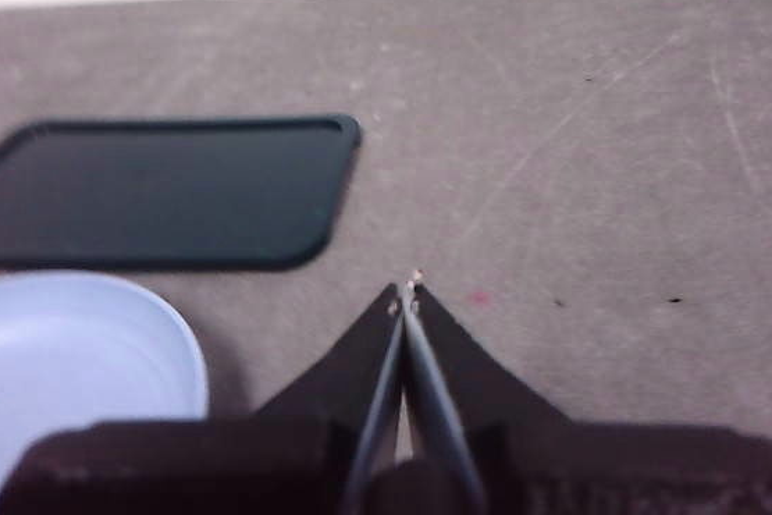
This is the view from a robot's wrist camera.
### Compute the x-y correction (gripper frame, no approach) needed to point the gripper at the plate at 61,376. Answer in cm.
left 15.5 cm, down 11.4 cm

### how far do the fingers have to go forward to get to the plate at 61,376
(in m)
0.129 m

